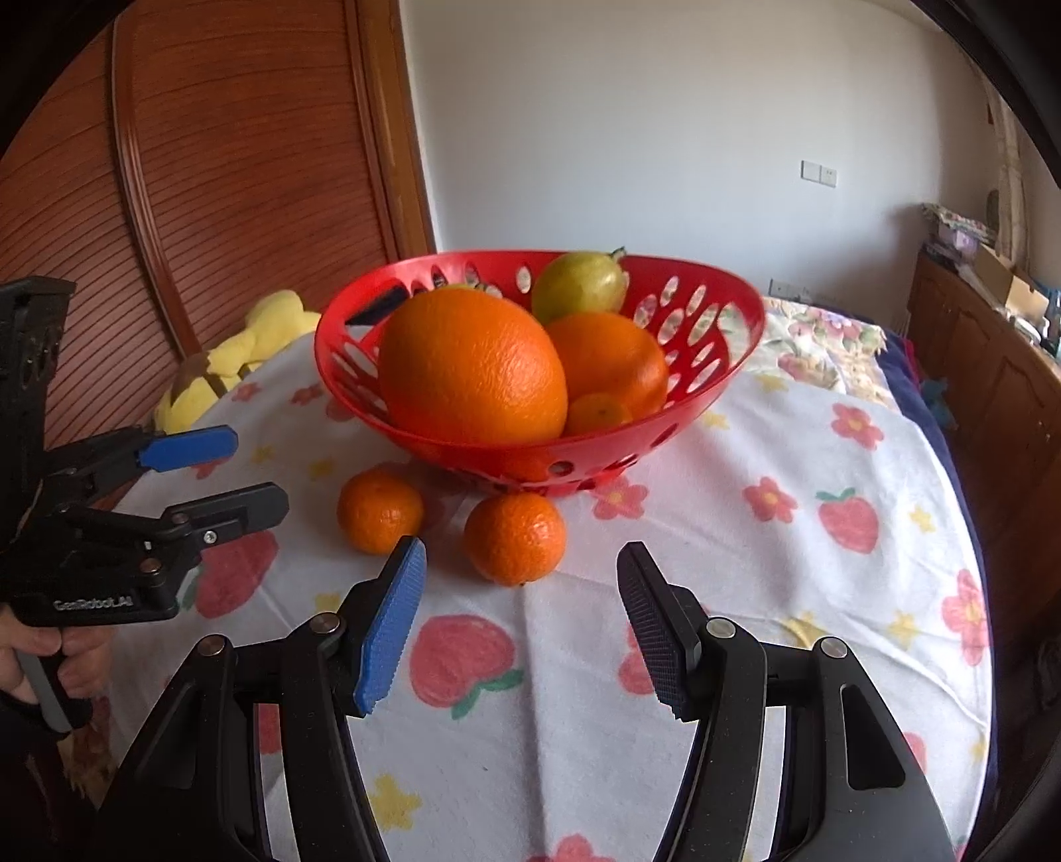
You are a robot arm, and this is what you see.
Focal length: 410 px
the small orange located at (514, 534) width across ... 44 mm
sensor-to-yellow plush toy located at (278, 318) distance ... 577 mm
measured depth of the red perforated basket located at (705, 315) ... 230 mm
